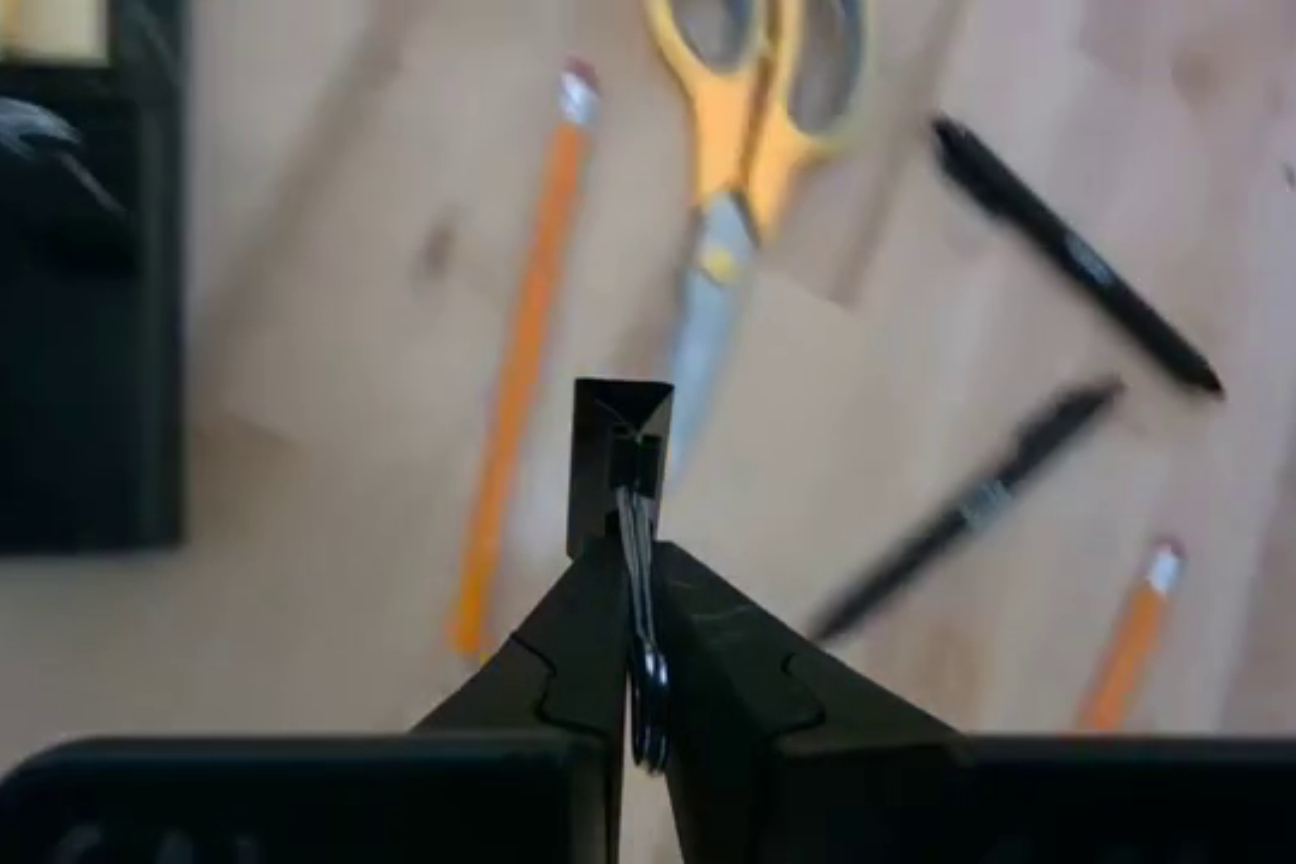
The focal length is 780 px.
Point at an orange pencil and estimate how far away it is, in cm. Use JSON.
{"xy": [582, 92], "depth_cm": 22.8}
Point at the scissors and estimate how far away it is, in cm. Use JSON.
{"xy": [745, 85], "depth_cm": 23.6}
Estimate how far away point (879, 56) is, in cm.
25.1
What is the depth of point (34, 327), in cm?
17.9
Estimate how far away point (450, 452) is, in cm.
21.2
